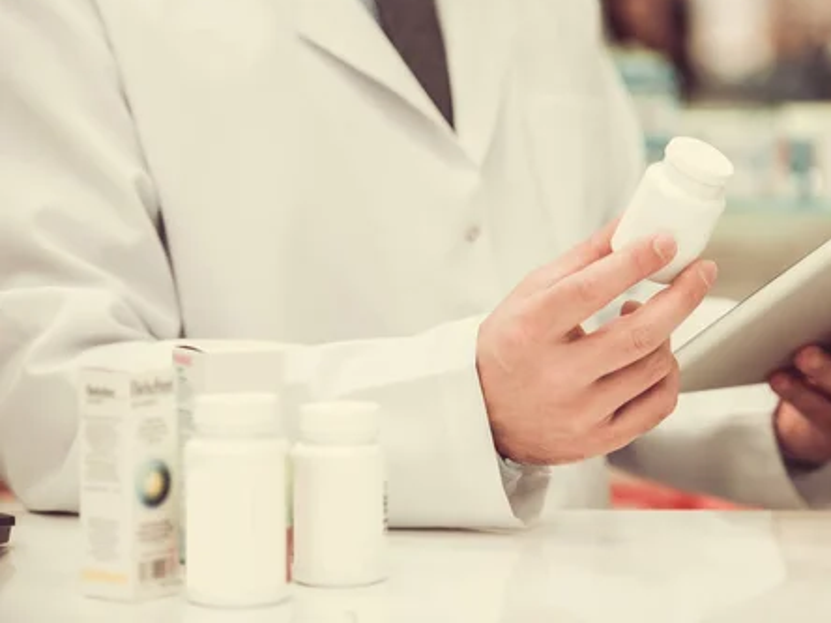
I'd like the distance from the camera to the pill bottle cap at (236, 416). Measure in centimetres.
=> roughly 96.6 centimetres
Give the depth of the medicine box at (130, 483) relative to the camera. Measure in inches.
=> roughly 38.6 inches
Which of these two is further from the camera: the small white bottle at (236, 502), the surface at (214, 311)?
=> the surface at (214, 311)
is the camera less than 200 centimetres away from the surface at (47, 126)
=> yep
